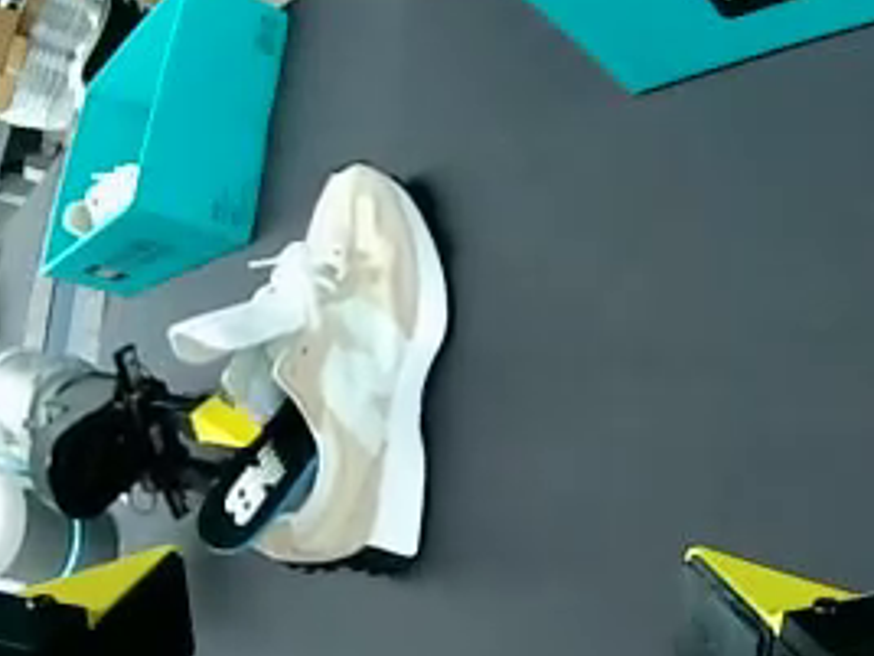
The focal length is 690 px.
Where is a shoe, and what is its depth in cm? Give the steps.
Position in the image: (344, 321)
Edge pixels: (284, 248), (411, 555)
Size in pixels = √((411 − 284)² + (555 − 248)²) = 332 px
Actual size ≈ 22.3 cm
Distance = focal length × actual size ÷ size in pixels = 690 × 22.3 ÷ 332 = 46.3 cm
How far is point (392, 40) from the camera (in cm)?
59.4
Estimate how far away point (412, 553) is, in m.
0.44
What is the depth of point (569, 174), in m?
0.42
